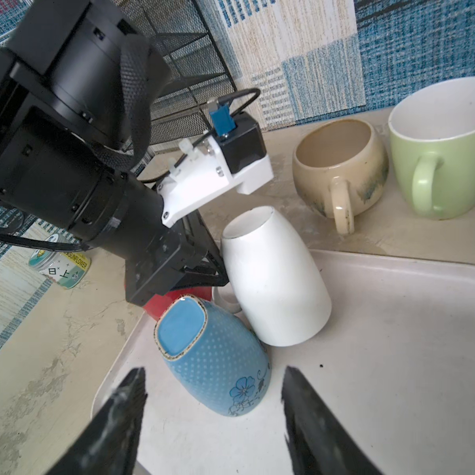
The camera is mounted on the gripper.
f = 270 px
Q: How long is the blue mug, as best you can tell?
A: The longest side of the blue mug is approximately 11.8 cm.
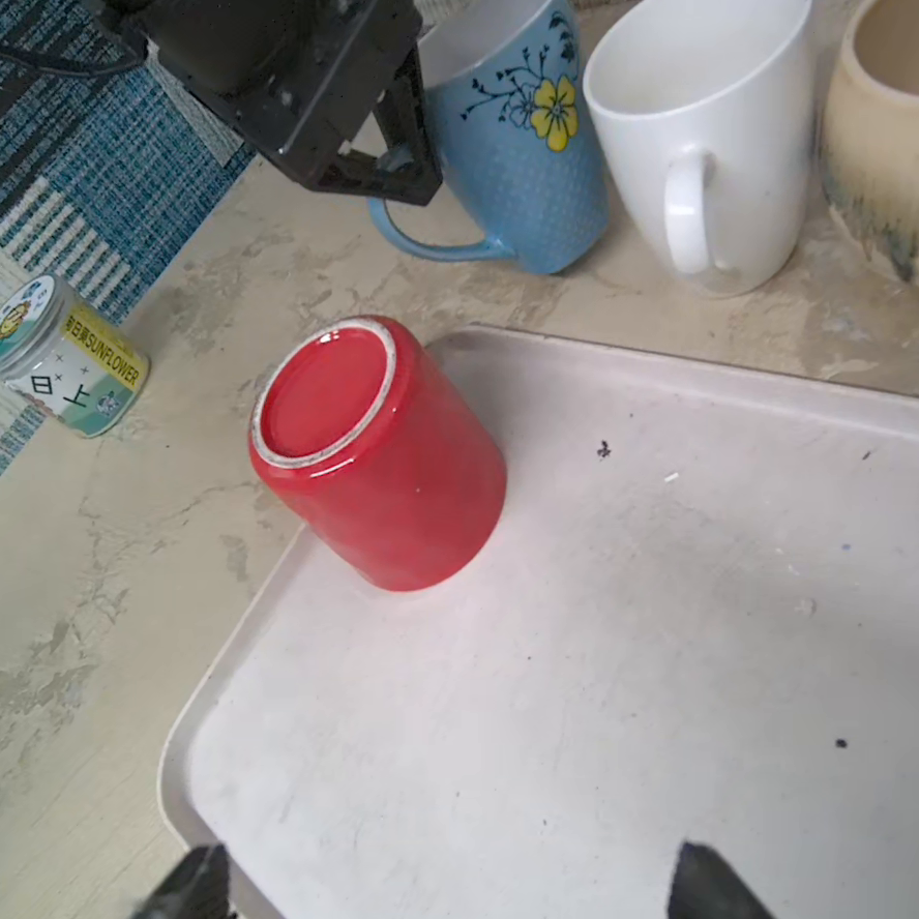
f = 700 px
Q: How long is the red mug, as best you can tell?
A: The longest side of the red mug is approximately 11.6 cm.
